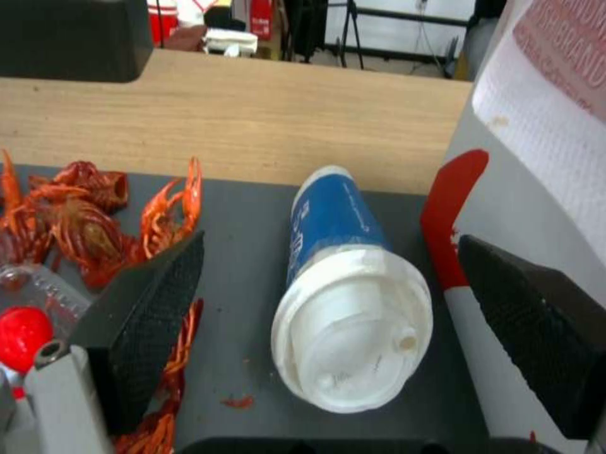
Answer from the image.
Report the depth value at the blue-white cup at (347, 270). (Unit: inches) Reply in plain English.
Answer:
The blue-white cup at (347, 270) has a depth from the camera of 5.7 inches.
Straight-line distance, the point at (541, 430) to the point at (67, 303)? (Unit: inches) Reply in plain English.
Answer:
The real-world distance between the point at (541, 430) and the point at (67, 303) is approximately 10.5 inches.
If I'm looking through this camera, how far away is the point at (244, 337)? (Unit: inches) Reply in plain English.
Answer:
Relative to the camera, the point at (244, 337) sits at a depth of 8.7 inches.
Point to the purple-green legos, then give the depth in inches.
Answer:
I can't spot any purple-green legos.
